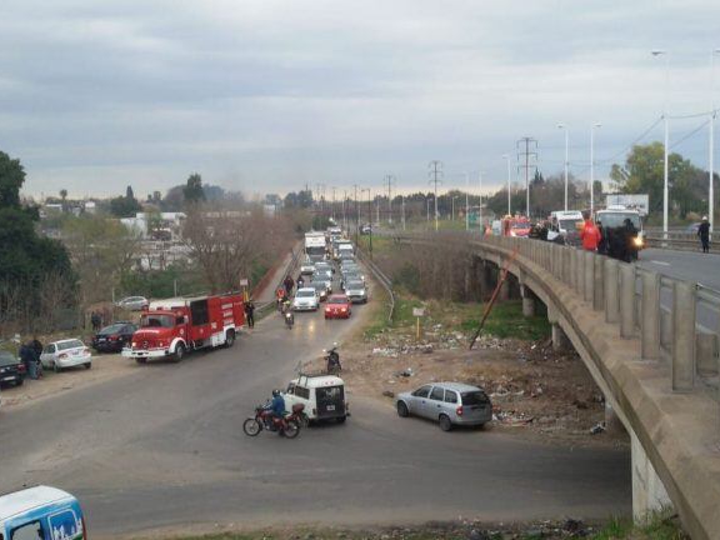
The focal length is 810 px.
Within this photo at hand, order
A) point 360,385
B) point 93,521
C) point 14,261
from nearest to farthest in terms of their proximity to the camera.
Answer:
point 93,521
point 360,385
point 14,261

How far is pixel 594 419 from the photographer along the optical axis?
24741mm

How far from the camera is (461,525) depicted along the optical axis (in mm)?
15184

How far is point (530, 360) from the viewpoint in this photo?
35782 millimetres

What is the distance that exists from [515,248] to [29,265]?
3104 cm

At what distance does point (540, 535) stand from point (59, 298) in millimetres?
42094

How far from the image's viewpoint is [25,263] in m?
51.3

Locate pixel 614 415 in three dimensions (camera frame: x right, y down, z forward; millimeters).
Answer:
(7201, 4124, 22523)

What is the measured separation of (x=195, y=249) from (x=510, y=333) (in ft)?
93.0

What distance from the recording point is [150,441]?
75.3ft

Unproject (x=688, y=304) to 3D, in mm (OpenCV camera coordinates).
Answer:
(2939, 308, 7102)

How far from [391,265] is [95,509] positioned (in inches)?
2492

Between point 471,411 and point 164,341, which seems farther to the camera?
point 164,341

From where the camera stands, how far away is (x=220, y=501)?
1720cm

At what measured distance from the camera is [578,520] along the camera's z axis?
15.0 metres

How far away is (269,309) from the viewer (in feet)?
190

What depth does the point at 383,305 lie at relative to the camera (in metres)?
57.8

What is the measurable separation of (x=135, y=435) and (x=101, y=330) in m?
19.5

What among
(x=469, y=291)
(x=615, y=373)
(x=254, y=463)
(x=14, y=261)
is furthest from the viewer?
(x=469, y=291)

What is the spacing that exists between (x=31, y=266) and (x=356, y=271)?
31.7 m

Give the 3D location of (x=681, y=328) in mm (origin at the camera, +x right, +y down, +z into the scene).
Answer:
(2963, 535, 7300)

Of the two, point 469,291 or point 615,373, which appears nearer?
point 615,373

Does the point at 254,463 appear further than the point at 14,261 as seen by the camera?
No
